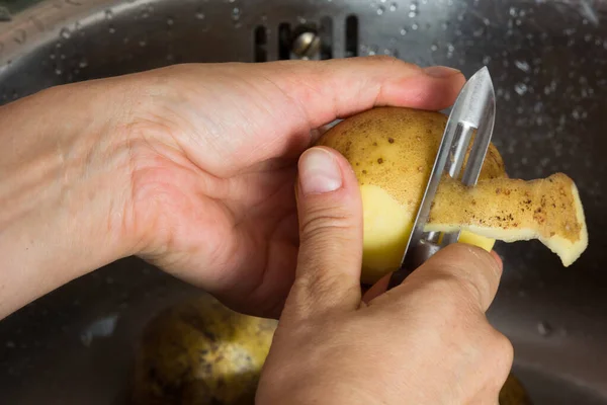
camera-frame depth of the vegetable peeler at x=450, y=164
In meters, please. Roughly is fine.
About 0.36 meters.
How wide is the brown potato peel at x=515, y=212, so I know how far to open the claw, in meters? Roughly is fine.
About 0.02 meters.
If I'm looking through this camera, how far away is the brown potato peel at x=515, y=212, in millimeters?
About 358 millimeters.
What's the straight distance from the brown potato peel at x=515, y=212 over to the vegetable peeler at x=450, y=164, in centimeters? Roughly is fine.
About 3 centimeters.
